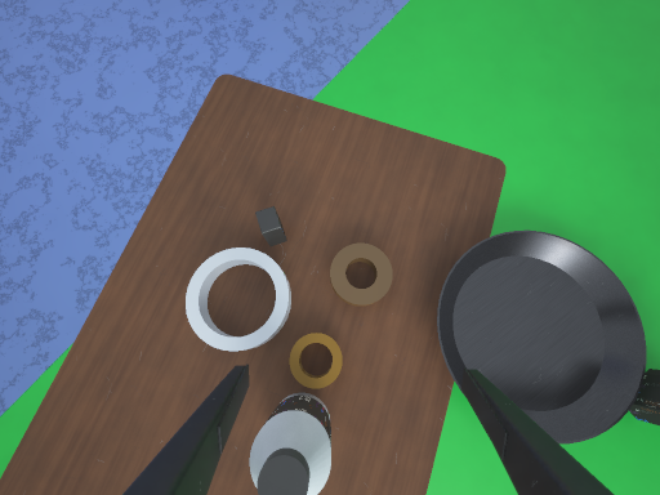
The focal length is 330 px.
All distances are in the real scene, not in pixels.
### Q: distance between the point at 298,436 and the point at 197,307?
162 mm

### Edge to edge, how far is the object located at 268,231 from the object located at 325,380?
102 mm

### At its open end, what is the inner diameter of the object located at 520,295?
193 mm

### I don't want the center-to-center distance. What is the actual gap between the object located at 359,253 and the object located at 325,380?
38 mm

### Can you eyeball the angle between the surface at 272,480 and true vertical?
90°

